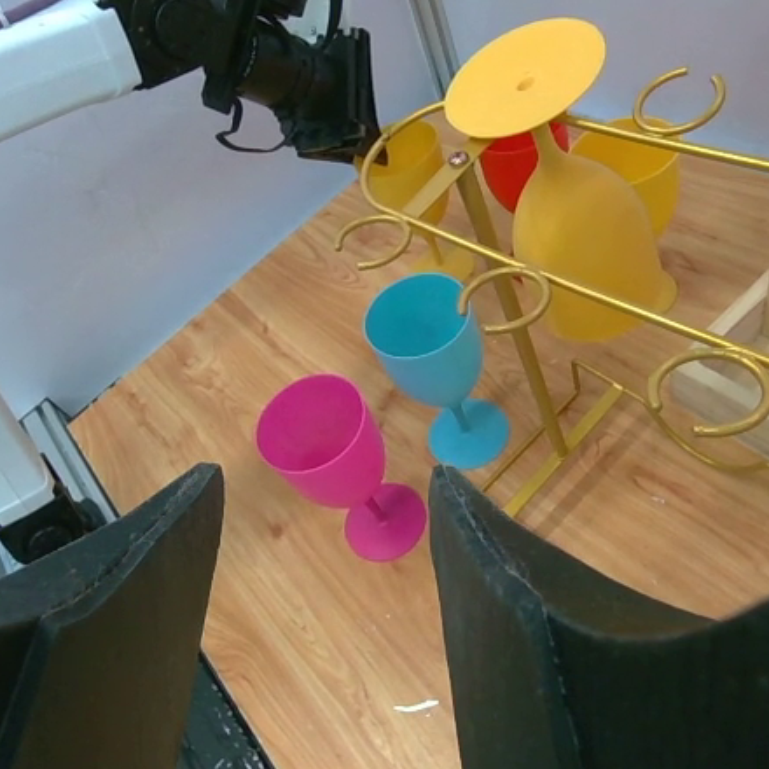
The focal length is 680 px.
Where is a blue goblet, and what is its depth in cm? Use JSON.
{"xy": [402, 310], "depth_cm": 53.9}
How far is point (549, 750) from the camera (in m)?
0.064
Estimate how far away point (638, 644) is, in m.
0.043
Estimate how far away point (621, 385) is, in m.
0.594
